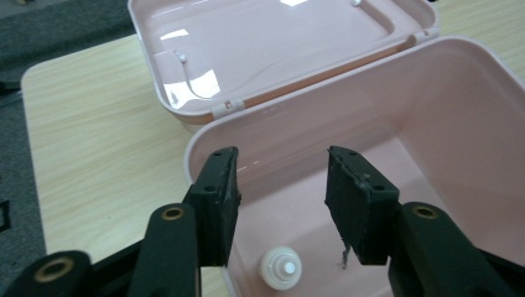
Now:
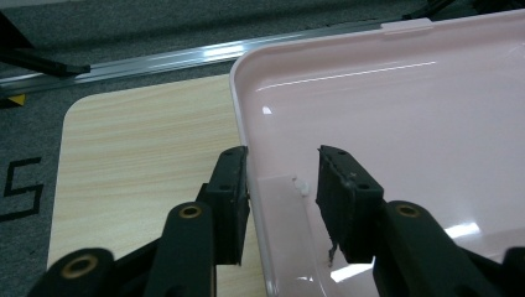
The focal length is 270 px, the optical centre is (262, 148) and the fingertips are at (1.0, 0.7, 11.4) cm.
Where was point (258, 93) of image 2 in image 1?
[153, 18]
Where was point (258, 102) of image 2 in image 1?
[156, 24]
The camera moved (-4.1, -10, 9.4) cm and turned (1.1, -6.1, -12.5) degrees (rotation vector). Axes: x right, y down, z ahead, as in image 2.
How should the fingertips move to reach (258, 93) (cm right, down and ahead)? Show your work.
Match in image 1: (153, 18)
Lens distortion: small
Corrected for the turn = (153, 18) rotated by (-1.1, 6.1, 12.5) degrees = (214, 12)
Parallax in y = 12 − 93 = -81 px
Pixels from centre = 12 − 148 = -136 px
Depth = (focal length × move down − pixels from centre × move ahead) ÷ parallax = (270 × (-10) − (-136) × 9.4) ÷ (-81) = (-2700 − (-1278.4)) ÷ (-81) = -1421.6 ÷ (-81) = 17.6 cm
Right of the camera = (x − centre x) × depth ÷ focal length = (258 − 262) × 17.6 ÷ 270 = -0.3 cm
Down from the camera = (y − centre y) × depth ÷ focal length = (93 − 148) × 17.6 ÷ 270 = -3.6 cm
From the fingertips = (right, down, depth) − fingertips = (-0.3, -3.6, 17.6) − (1.0, 0.7, 11.4) = (-1.3, -4.3, 6.2) cm
Is that point where the fingertips would close? no
